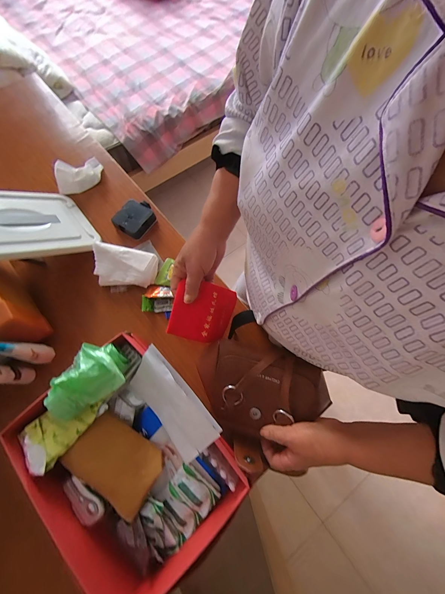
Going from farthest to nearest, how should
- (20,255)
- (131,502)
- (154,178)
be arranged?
(154,178), (20,255), (131,502)

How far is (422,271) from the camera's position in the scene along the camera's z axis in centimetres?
15.5

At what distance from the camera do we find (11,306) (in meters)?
0.406

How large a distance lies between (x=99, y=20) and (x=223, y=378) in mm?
2122

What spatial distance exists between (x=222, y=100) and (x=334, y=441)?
146.0 centimetres

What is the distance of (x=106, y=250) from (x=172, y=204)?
1.054 m

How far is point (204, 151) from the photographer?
4.429ft

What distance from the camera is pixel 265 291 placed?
0.315m

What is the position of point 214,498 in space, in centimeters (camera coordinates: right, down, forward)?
(-1.1, 28.5, 35.8)

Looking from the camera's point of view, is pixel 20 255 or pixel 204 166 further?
pixel 204 166

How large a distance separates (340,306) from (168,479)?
1.157ft

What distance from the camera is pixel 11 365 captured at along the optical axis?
451 mm

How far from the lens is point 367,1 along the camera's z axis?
0.139 m

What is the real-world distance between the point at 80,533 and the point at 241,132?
57.5cm

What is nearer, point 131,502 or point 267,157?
point 267,157

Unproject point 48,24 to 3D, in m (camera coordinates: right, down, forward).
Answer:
(-1.023, -1.602, 1.491)

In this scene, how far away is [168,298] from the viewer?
51.2cm

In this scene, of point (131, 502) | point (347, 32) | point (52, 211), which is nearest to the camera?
point (347, 32)

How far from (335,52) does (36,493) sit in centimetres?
54.8

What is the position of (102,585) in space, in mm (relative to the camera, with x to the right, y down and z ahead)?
(-143, 343, 302)

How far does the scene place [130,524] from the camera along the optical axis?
0.344 meters

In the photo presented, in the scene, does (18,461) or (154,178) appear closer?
(18,461)

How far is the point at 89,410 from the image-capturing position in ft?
1.214
